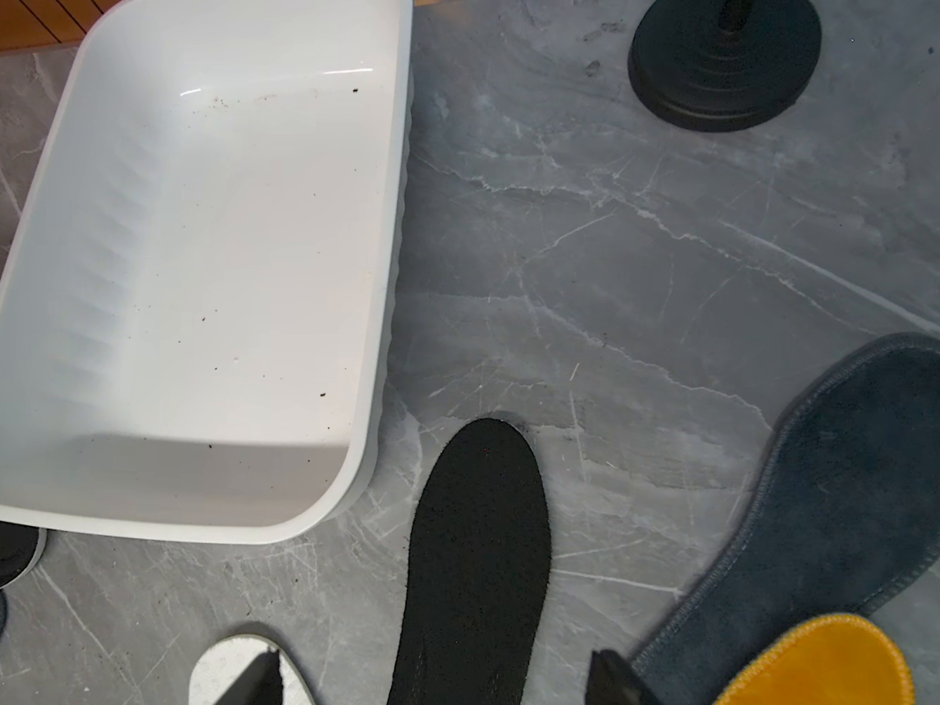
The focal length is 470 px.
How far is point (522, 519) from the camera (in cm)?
26.6
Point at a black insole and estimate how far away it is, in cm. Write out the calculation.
Pixel: (480, 551)
Edge pixels: (402, 625), (531, 647)
Size in pixels = sqrt((531 - 402)**2 + (647 - 625)**2) = 131 px
True size ~ 7.1 cm
Distance from the camera = focal length * true size / size in pixels = 470 * 7.1 / 131 = 25.5 cm
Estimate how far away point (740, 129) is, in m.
0.31
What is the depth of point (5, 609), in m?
0.32
